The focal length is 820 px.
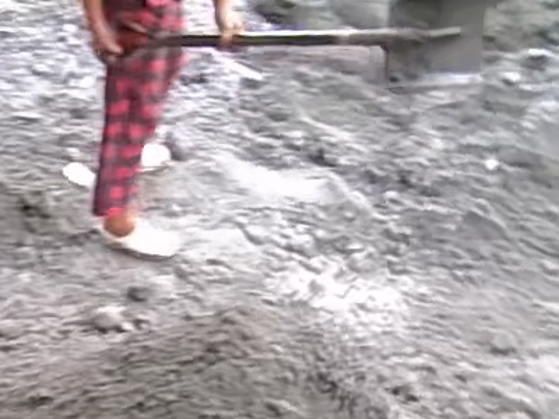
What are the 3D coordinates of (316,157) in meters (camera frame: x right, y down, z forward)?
(0.120, -0.174, 2.730)

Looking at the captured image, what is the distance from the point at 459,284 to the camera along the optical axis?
233.2 cm

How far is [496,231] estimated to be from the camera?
2488mm

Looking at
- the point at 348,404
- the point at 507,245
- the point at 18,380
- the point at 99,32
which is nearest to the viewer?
the point at 348,404

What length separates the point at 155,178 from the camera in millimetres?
2449

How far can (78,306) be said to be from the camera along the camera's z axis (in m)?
2.01

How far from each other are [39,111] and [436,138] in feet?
4.40

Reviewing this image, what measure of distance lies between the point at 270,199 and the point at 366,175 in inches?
12.80

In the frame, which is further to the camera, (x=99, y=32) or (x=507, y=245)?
(x=507, y=245)

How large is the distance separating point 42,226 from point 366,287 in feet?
3.01

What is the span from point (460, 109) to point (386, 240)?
719 mm

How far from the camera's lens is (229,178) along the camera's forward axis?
2559mm

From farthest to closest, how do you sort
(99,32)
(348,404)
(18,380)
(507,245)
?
(507,245)
(99,32)
(18,380)
(348,404)

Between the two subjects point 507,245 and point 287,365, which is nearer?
point 287,365

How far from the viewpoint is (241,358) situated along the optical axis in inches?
48.07

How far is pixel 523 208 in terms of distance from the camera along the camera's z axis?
8.322 ft

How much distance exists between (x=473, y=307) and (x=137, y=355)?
1.17 meters

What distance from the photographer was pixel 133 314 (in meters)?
2.00

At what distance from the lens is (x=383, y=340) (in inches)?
83.41

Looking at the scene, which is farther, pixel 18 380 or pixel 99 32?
pixel 99 32

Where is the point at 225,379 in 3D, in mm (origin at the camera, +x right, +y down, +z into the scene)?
(-79, 245, 1191)

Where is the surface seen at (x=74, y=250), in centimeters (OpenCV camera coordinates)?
(-56.3, 11.4, 221.5)

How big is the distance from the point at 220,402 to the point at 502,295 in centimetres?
132.4
